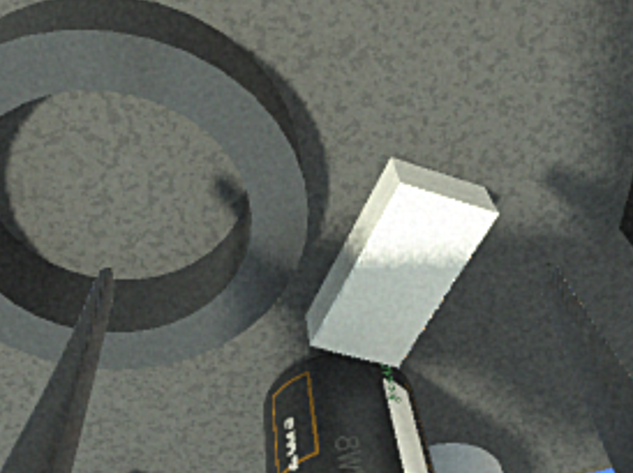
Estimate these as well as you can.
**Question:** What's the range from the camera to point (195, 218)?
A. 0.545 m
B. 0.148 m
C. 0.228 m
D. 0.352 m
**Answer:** C

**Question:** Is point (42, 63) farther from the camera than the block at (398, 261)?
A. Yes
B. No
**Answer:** B

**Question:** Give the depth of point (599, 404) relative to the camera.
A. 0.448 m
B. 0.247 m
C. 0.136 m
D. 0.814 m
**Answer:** C

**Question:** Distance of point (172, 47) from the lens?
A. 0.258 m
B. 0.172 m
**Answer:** B

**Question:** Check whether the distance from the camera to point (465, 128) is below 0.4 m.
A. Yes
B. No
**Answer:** A

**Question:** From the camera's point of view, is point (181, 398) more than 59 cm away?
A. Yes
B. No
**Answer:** B

